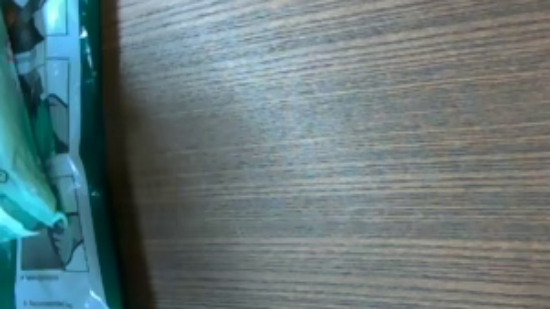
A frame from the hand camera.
how much farther is the point at column 61, row 66 compared to the point at column 410, row 300
I need it in inches. Format: JSON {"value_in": 2.2}
Find the distance between the point at column 145, row 134 and the point at column 35, row 298. I need it in inches. Format: JSON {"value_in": 3.4}
Is the point at column 490, row 293 nearer than 5 inches to the camera or not? Format: JSON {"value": false}
Range to the point at column 145, row 134 (inches)? Format: JSON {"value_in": 9.5}
Distance from the point at column 10, row 70 to the point at column 61, row 66 (inches)? Format: JSON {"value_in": 0.9}
How far into the scene is the point at column 10, row 70, counting from the camera (inches)? Format: JSON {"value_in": 9.7}
What's the straight distance from the point at column 156, row 101 over to the point at column 410, row 300 (inches)? Format: JSON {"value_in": 4.9}
depth from camera for the point at column 156, row 101
I need it in inches. Format: JSON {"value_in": 9.3}
